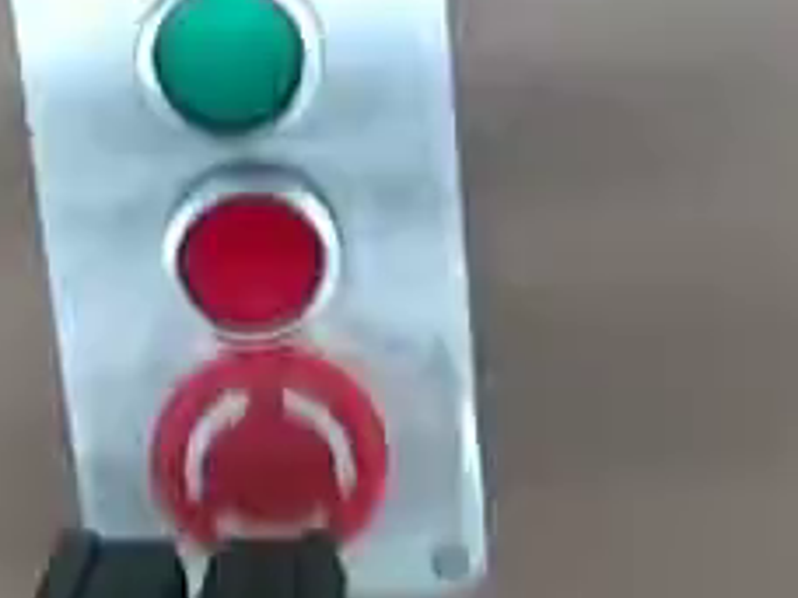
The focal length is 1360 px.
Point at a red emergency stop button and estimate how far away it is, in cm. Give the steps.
Pixel: (267, 445)
Edge pixels: (150, 451), (381, 440)
Size in pixels = sqrt((381 - 150)^2 + (451 - 440)^2) = 231 px
Physical size: about 3.7 cm
Distance = focal length * physical size / size in pixels = 1360 * 3.7 / 231 = 21.8 cm
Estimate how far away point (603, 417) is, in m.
0.306
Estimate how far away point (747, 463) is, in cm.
30.8
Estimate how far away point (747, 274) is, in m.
0.299
